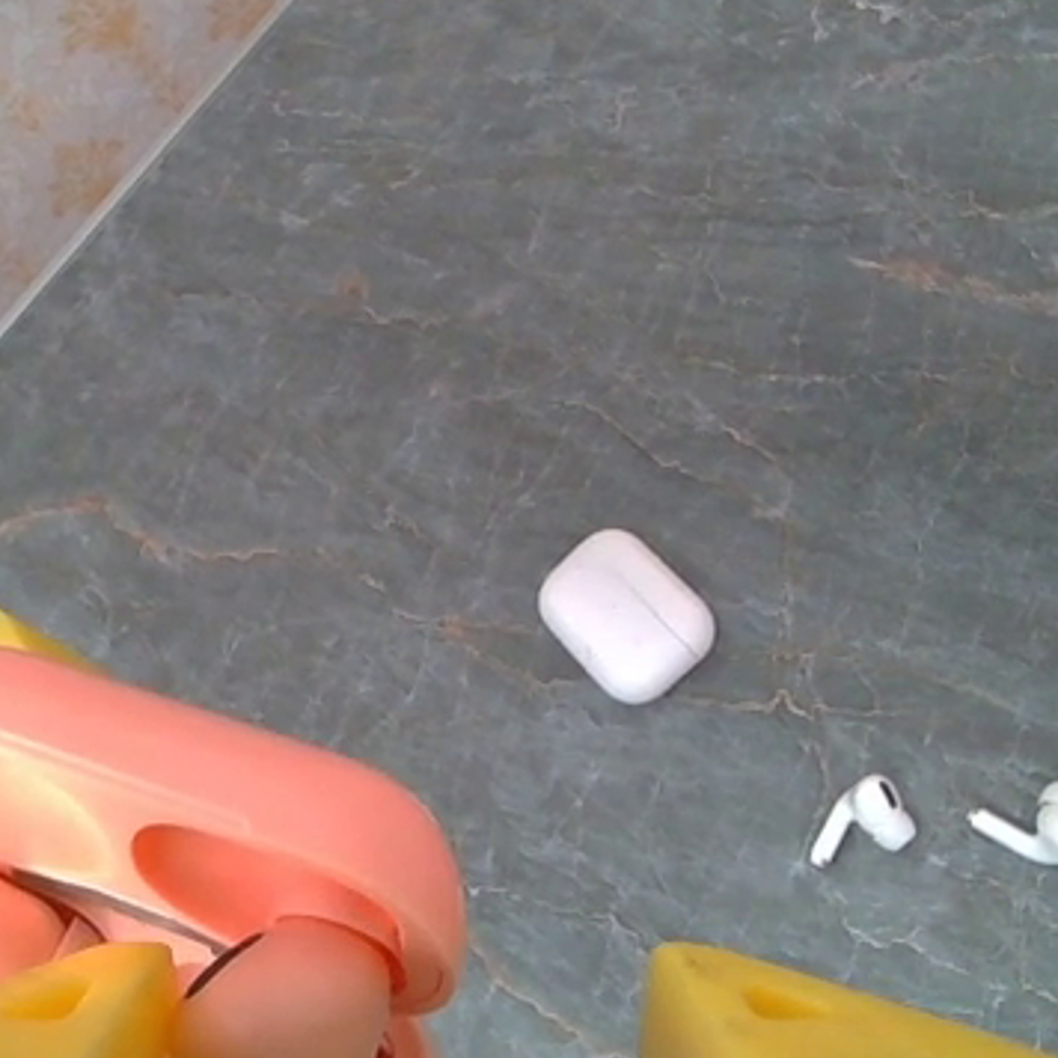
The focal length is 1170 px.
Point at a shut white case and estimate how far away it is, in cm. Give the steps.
Location: (628, 616)
Opposite edges: (566, 557), (685, 677)
Size in pixels = √((685 - 566)² + (677 - 557)²) = 169 px
True size ≈ 5.8 cm
Depth = focal length × true size / size in pixels = 1170 × 5.8 / 169 = 40.2 cm
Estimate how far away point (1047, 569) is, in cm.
35.8
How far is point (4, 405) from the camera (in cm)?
61.2
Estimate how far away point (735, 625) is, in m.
0.40
